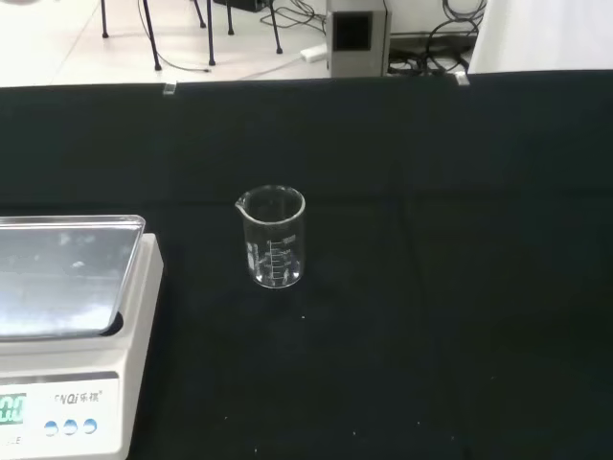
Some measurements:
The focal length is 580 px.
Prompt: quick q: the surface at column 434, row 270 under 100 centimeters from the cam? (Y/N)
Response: Y

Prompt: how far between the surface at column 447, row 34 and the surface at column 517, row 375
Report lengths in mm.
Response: Best guess: 2101 millimeters.

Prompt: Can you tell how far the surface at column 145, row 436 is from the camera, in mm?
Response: Somewhere near 516 millimeters.

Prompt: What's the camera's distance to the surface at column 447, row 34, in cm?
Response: The camera is 239.9 centimeters from the surface at column 447, row 34.

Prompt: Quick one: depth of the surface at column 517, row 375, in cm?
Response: I'd say 55.6 centimeters.

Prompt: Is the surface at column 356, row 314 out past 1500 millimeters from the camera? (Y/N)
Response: N

